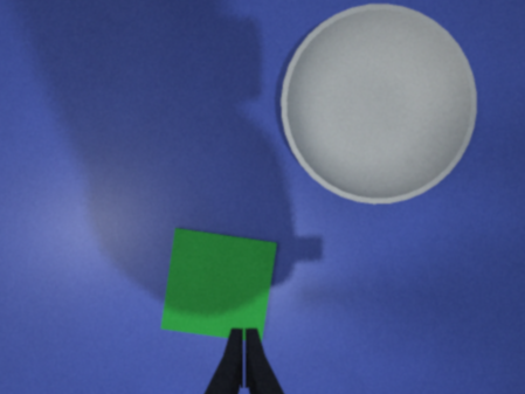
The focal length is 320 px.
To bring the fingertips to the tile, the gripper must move 17 mm to the left, 9 mm up and 60 mm forward.
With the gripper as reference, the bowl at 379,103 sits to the right.
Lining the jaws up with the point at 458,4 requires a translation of 136 mm to the right and 185 mm up.
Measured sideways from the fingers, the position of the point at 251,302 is 5 mm to the right.
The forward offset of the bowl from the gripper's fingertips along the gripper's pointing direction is 65 mm.
